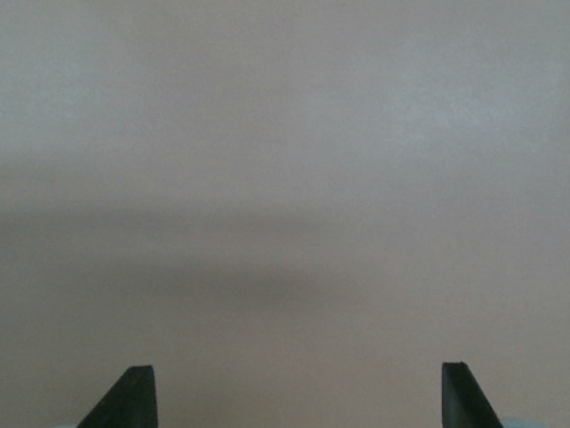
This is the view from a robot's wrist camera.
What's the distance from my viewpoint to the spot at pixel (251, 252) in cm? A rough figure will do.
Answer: 64cm
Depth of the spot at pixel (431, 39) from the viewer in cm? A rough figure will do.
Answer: 58cm
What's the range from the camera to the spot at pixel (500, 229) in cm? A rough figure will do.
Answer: 59cm
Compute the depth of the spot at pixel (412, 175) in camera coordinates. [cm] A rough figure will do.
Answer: 60cm
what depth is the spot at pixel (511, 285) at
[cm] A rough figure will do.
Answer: 60cm
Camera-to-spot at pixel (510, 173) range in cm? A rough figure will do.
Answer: 58cm
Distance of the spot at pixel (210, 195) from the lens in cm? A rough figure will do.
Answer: 64cm
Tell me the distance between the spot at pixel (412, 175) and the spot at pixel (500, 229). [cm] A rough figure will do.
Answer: 13cm
